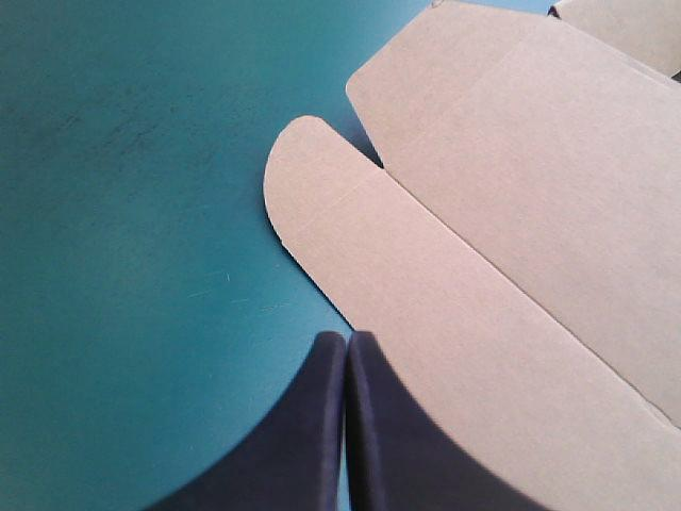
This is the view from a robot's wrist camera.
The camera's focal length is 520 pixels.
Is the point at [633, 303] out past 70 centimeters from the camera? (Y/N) N
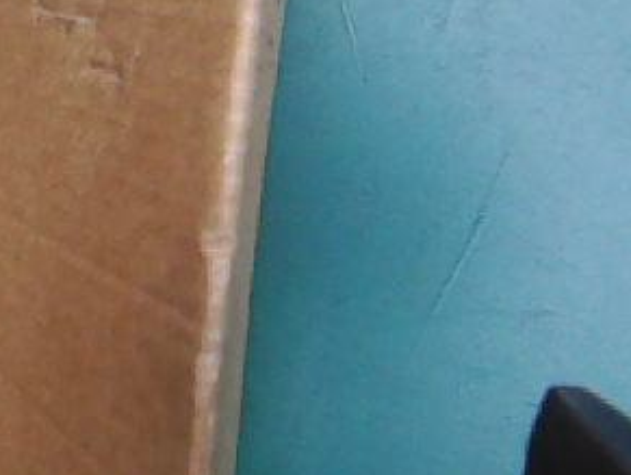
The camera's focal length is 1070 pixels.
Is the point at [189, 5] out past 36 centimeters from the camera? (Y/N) N
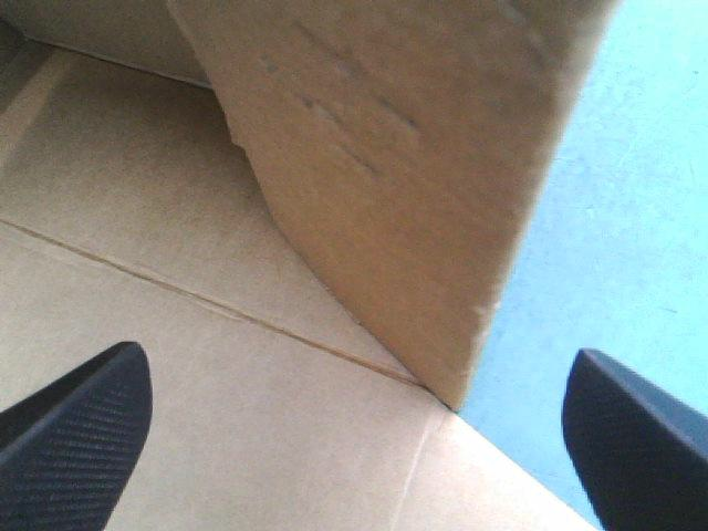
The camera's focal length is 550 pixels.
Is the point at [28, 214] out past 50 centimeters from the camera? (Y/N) N
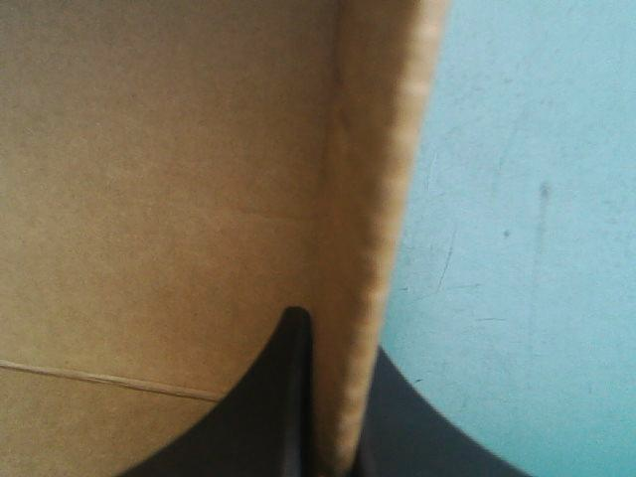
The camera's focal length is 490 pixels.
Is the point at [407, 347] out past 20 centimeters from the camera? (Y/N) Y
